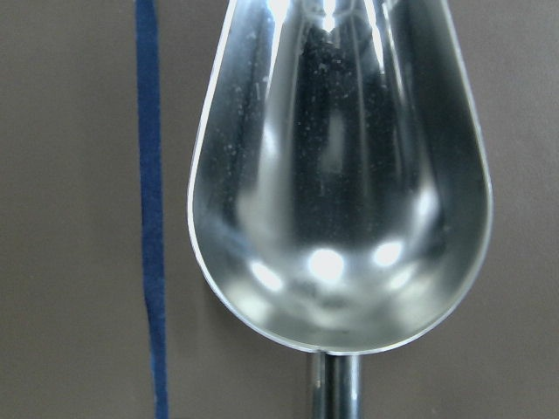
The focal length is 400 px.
<question>Would you say the spot at column 17, row 132 lies more than 10 centimeters from where the camera is? Answer yes or no.</question>
<answer>Yes.</answer>
<question>Let me know the depth of the spot at column 506, row 305. Roughly is fine.</question>
<answer>17 centimeters.</answer>
<question>The spot at column 381, row 299 from the spot at column 531, row 299, distance? Roughly is fine.</question>
<answer>7 centimeters.</answer>
<question>Along the viewing direction, how far away is the spot at column 305, row 366? Roughly is fine.</question>
<answer>18 centimeters.</answer>
